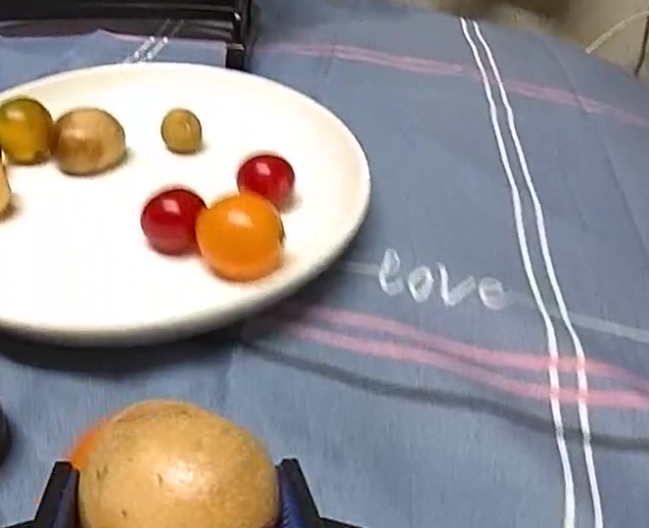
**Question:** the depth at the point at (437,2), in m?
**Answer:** Looks like 1.090 m.

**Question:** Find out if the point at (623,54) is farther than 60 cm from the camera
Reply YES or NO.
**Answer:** YES

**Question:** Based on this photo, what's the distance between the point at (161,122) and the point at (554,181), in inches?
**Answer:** Close to 10.2 in.

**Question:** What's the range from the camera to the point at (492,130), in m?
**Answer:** 0.429 m or so.

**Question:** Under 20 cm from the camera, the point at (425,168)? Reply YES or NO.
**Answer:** NO

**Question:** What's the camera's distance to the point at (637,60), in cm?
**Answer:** Roughly 103.7 cm.

